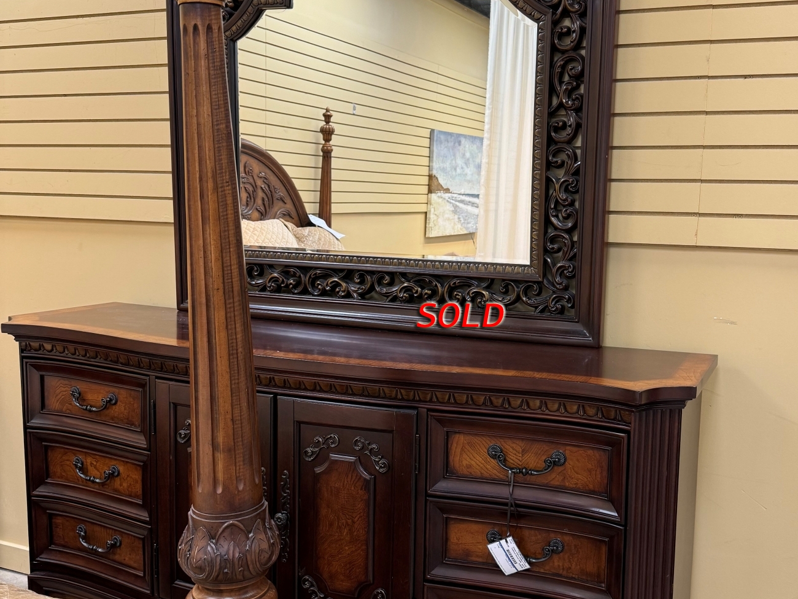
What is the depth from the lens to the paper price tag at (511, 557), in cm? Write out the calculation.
Edges: (498, 539), (518, 572)
Real span across the line of sight ≈ 8.3 cm
Span in the image = √((518 - 498)² + (572 - 539)²) = 39 px
Focal length ≈ 800 px
Depth = focal length · real span / span in the image = 800 · 8.3 / 39 = 170.3 cm
